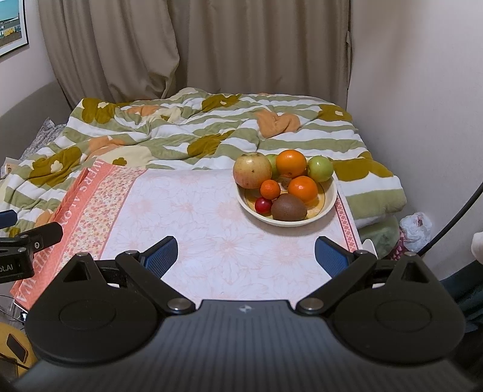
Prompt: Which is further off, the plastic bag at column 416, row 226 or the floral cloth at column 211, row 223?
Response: The plastic bag.

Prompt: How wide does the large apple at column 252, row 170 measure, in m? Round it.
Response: 0.07 m.

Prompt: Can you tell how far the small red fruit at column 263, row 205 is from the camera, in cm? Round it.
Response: 40 cm.

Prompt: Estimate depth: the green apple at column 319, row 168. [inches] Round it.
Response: 16 in.

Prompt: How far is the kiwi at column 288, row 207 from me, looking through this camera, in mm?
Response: 372 mm.

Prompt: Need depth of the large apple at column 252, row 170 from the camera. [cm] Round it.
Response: 39 cm.

